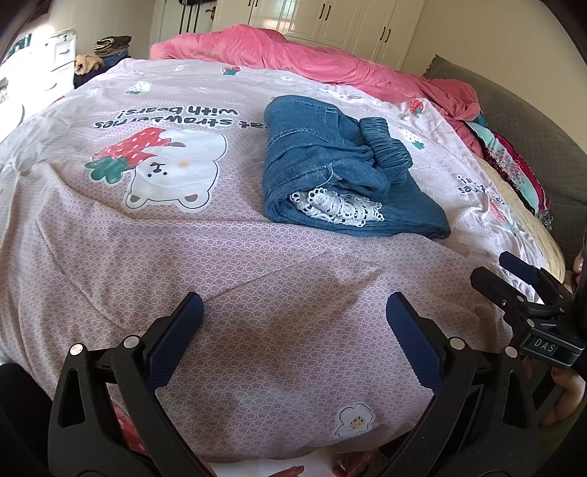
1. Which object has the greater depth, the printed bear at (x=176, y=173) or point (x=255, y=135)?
Point (x=255, y=135).
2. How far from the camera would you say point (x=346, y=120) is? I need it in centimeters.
About 22 cm.
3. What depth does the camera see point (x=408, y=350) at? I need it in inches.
About 3 in.
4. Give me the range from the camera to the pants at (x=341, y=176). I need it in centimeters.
About 14 cm.
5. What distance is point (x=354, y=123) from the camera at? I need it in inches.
About 9 in.
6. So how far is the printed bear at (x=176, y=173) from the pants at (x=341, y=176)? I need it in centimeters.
About 13 cm.
